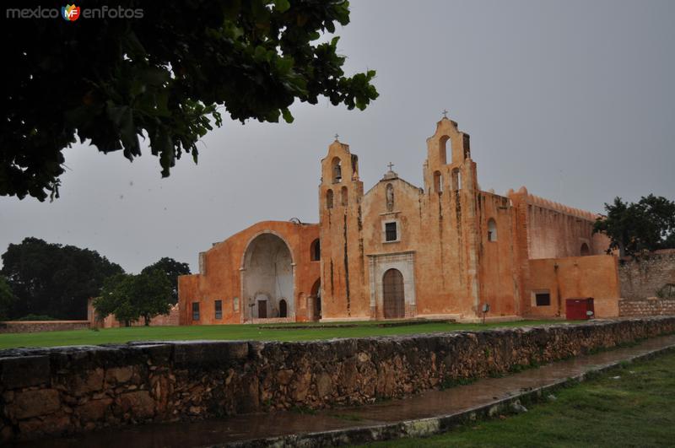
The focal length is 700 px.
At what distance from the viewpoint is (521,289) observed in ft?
112

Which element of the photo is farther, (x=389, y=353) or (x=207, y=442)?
(x=389, y=353)

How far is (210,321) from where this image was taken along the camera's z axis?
41.0m

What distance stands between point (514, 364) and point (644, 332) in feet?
35.6

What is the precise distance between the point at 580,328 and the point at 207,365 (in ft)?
35.7

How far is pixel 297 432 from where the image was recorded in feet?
18.9

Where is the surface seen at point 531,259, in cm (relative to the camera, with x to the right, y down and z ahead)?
(971, 178, 3494)

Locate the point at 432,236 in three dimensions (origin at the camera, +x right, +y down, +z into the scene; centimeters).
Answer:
(445, 59, 3266)

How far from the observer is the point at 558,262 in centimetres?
3375

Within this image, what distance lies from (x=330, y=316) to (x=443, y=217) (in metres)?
7.81

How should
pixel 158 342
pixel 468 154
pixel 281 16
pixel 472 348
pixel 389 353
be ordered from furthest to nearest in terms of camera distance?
pixel 468 154 → pixel 472 348 → pixel 389 353 → pixel 158 342 → pixel 281 16

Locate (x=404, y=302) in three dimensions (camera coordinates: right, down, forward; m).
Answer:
(3.22, 3.77, 33.44)

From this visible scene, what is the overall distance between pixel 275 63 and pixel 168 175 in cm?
103

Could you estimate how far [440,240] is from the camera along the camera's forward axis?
32.4 metres

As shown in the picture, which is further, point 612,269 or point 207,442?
point 612,269

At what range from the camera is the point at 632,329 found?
19281mm

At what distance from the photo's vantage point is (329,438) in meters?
5.73

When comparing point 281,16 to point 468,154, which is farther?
point 468,154

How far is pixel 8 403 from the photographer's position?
499cm

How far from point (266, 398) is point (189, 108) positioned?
10.1 feet

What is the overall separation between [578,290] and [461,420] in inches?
1098

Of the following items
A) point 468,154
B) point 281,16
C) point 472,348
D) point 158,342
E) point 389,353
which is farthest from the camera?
point 468,154

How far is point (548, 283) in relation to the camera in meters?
33.8
